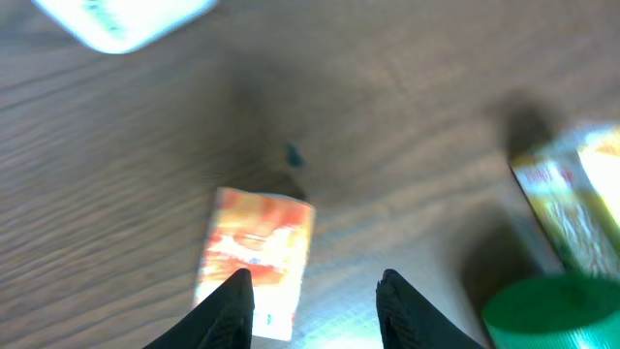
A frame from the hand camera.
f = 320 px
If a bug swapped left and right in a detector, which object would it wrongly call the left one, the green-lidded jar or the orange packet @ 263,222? the green-lidded jar
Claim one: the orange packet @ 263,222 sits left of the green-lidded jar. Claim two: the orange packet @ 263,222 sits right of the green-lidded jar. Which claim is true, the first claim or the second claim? the first claim
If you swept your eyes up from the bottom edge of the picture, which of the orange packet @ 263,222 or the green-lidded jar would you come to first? the green-lidded jar
